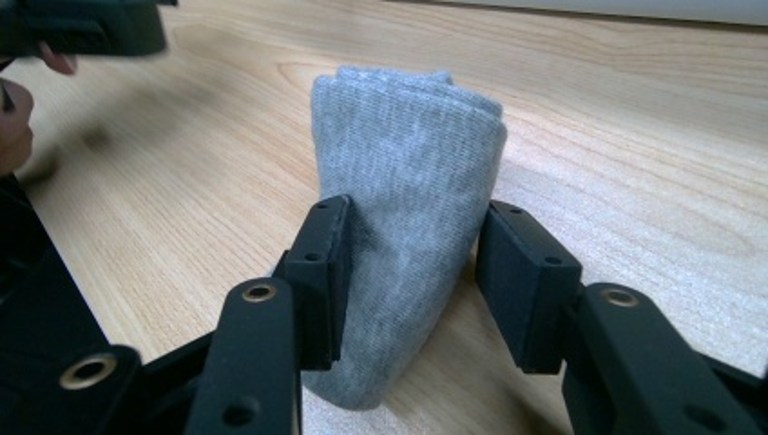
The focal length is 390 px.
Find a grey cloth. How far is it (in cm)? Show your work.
Location: (408, 133)
Endpoints: (401, 372), (410, 75)
Size in the image = √((410 − 401)² + (372 − 75)²) = 297 px
Physical size ≈ 6.7 cm
Distance = focal length × physical size ÷ size in the image = 390 × 6.7 ÷ 297 = 8.8 cm
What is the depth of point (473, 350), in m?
0.10
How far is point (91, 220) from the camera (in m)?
0.19
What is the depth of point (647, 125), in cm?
11.8
